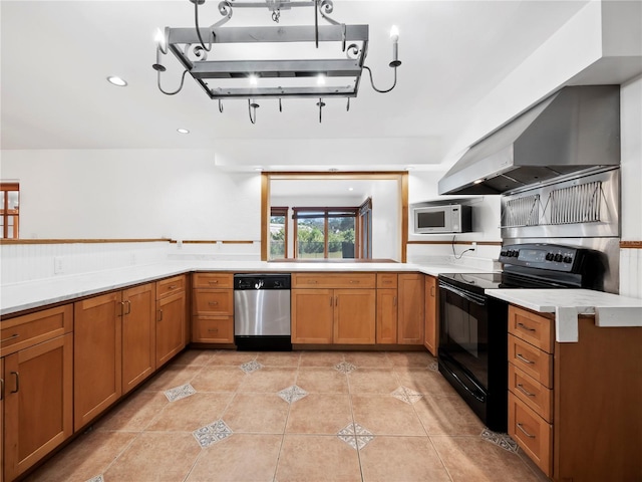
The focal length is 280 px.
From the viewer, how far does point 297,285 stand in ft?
9.75

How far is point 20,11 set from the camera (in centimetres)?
150

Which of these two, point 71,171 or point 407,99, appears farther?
point 71,171

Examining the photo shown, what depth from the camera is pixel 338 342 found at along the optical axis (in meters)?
2.95

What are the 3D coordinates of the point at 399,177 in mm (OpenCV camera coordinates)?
(1021, -826, 3639)

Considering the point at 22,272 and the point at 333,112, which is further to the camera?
the point at 333,112

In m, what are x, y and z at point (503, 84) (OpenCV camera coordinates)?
(1.35, -1.16, 2.08)

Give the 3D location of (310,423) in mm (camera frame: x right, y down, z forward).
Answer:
(-68, 1169, 1802)

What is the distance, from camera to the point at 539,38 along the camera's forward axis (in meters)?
1.66

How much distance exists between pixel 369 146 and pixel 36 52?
2.85 meters

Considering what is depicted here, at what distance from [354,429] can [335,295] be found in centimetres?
135

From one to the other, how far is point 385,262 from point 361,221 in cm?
390

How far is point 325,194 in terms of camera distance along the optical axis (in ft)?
23.7

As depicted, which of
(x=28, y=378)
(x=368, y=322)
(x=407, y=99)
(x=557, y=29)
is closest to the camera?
(x=28, y=378)

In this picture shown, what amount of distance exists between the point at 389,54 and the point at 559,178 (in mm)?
1403

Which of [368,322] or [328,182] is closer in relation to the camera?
[368,322]

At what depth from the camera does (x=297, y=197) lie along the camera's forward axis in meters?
7.50

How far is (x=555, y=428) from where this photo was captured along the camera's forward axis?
1.29 metres

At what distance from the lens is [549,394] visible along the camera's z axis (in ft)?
4.29

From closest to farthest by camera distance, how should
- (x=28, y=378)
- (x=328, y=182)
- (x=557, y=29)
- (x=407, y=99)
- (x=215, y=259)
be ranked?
(x=28, y=378) < (x=557, y=29) < (x=407, y=99) < (x=215, y=259) < (x=328, y=182)

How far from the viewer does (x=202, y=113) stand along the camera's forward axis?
8.77 feet

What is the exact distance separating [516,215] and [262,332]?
261cm

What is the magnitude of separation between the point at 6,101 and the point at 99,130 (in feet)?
2.26
